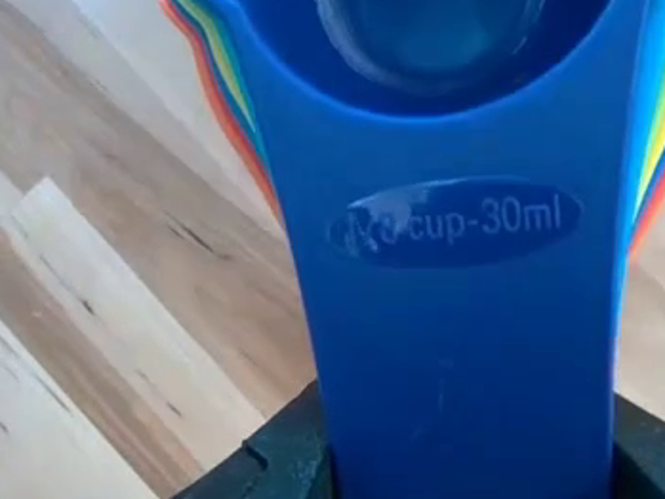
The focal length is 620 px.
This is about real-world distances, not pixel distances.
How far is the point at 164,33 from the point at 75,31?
0.098 feet

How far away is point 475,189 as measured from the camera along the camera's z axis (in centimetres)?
6.7

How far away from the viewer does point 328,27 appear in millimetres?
75

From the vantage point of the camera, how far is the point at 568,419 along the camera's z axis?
0.071 m

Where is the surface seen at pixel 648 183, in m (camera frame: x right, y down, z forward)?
(0.039, -0.008, 0.074)

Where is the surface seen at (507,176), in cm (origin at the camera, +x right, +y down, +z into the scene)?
(1.9, -0.8, 6.7)

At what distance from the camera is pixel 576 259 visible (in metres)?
0.067

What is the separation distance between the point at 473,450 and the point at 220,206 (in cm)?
14.4

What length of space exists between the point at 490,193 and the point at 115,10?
18.1cm

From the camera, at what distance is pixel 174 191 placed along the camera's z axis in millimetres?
205

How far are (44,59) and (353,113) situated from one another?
178 millimetres

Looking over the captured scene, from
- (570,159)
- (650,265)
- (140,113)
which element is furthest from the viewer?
(140,113)

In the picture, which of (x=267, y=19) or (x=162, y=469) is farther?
(x=162, y=469)

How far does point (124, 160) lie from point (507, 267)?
0.166 m

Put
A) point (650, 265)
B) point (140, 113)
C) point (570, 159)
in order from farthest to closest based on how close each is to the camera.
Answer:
point (140, 113)
point (650, 265)
point (570, 159)

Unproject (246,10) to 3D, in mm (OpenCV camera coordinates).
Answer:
(-10, -27, 74)

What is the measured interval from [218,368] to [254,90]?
0.143 metres

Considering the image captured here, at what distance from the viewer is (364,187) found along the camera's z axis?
0.070m

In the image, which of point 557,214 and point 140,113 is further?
point 140,113

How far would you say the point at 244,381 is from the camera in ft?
0.654

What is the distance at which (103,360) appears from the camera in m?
0.206

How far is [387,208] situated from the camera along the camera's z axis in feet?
0.230

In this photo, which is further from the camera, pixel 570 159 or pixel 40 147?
pixel 40 147
